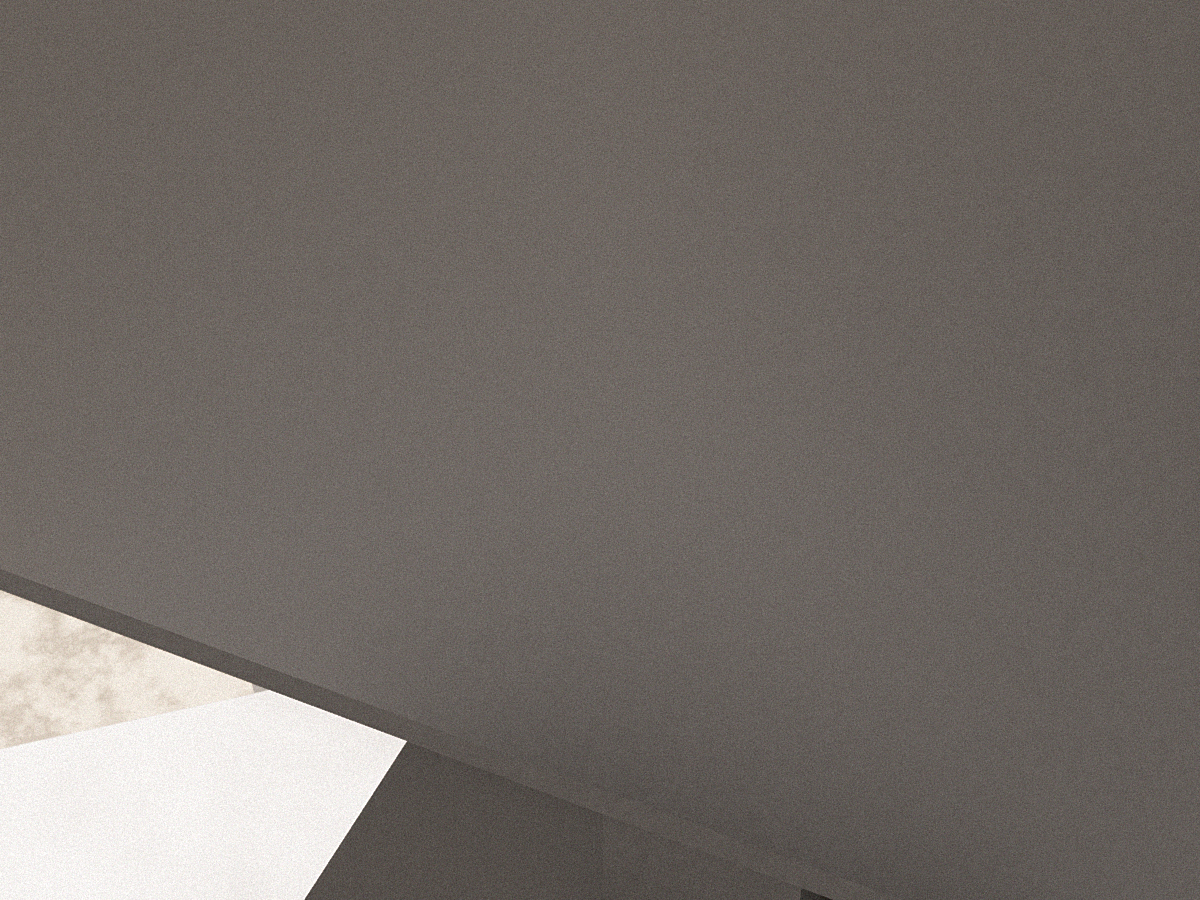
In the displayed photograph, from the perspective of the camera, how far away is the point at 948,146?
27.3 centimetres

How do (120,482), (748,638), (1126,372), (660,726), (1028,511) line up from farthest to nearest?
(120,482) > (660,726) > (748,638) > (1028,511) > (1126,372)

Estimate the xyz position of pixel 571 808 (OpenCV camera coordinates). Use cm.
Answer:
(-0.9, 10.8, 52.3)

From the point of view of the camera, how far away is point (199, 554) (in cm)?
43.9

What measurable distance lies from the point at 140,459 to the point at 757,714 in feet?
0.53

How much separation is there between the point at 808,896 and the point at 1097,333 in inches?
8.86

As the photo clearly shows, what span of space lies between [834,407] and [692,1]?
81 millimetres

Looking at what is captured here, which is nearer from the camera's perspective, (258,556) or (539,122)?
(539,122)

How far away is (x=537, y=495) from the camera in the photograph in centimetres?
36.9

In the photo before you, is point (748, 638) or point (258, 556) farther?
point (258, 556)

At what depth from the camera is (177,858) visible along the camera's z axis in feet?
1.71

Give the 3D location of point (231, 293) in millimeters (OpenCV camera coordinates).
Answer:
(-78, -33, 368)

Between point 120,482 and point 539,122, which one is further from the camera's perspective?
point 120,482

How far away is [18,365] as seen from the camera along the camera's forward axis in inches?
16.48

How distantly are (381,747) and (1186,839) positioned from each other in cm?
27.3

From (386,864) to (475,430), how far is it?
0.19 metres

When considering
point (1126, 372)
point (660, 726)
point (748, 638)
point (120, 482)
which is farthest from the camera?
point (120, 482)

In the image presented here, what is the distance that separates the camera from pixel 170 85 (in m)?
0.34

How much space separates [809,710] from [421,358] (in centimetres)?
11.3

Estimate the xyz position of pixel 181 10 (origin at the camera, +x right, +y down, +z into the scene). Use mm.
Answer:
(-77, -81, 322)

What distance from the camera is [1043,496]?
31.1 centimetres

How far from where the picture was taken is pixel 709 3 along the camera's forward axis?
0.28 m

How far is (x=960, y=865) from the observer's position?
0.39 m
